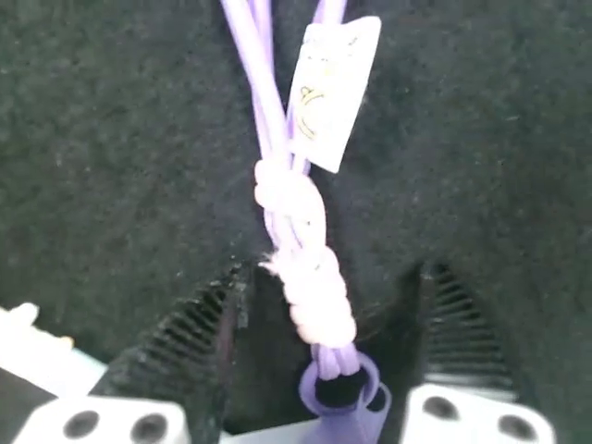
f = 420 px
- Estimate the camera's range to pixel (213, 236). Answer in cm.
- 12.4 centimetres or so.
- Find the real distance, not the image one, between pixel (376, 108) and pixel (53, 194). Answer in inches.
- Looks like 3.7 inches.
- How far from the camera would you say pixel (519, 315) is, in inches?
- Pixel (519, 315) sits about 5.4 inches away.
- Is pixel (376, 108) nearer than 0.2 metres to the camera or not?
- Yes.
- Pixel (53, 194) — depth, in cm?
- It's 11.8 centimetres away.
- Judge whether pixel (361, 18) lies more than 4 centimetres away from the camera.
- Yes.
